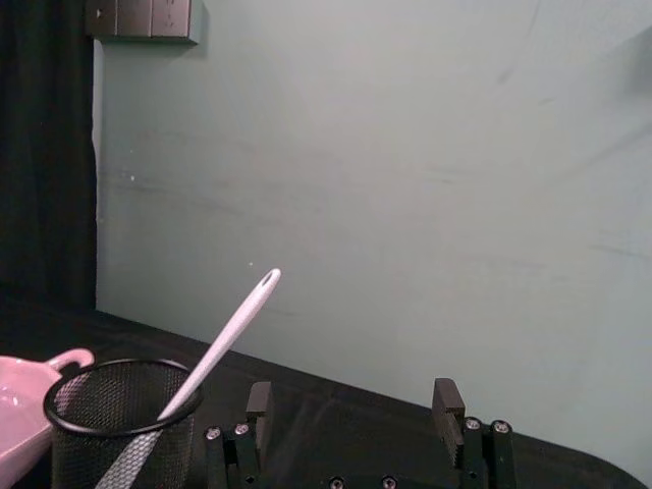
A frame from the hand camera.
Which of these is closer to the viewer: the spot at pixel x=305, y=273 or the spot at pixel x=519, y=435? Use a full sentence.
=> Of the two, the spot at pixel x=305, y=273 and the spot at pixel x=519, y=435, the one nearest the camera is the spot at pixel x=519, y=435.
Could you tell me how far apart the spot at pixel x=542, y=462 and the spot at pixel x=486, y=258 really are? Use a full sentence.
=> The distance of the spot at pixel x=542, y=462 from the spot at pixel x=486, y=258 is about 38.1 cm.
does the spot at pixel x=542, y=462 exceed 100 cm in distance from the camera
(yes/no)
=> no
